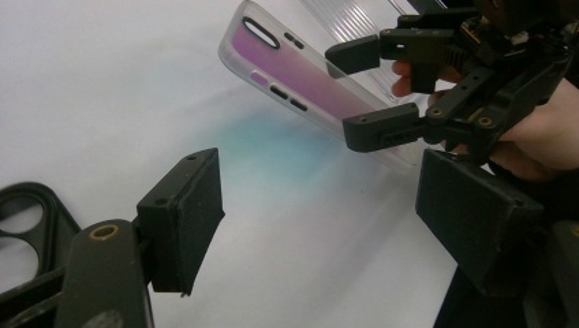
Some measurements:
**Question:** In this picture, how far from the camera is point (306, 53)?
**Answer:** Approx. 206 mm

**Question:** How far is point (153, 48) located from point (560, 226)?
**Answer:** Approx. 255 mm

**Question:** Determine the additional camera distance of point (70, 51) over point (560, 226).
**Answer:** Approx. 136 mm

**Question:** Work out how far point (153, 48) is from the camera's viewpoint.
**Answer:** Approx. 229 mm

**Question:** For point (96, 93) and point (204, 92), whose distance to the camera is larger?
**Answer:** Point (204, 92)

**Question:** Distance between point (70, 51) and point (204, 92) please
**Answer:** Approx. 90 mm

**Question:** Where along the depth axis is point (318, 299), counting from the camera?
**Answer:** Approx. 204 mm

**Question:** Estimate the true distance between point (318, 299) and point (96, 93).
**Answer:** Approx. 204 mm

